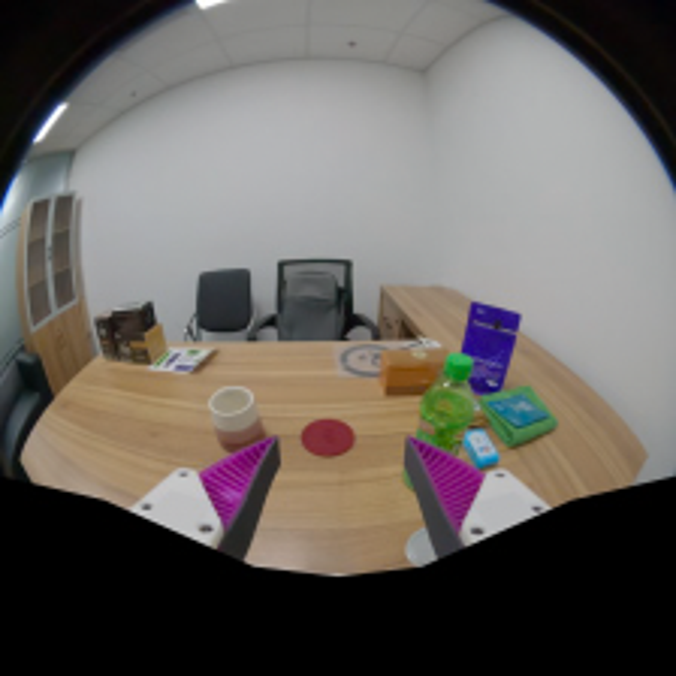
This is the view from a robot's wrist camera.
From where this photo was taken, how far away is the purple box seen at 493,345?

49.1 centimetres

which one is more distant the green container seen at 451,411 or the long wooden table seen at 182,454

The long wooden table

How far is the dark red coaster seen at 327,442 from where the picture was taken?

40.6 centimetres

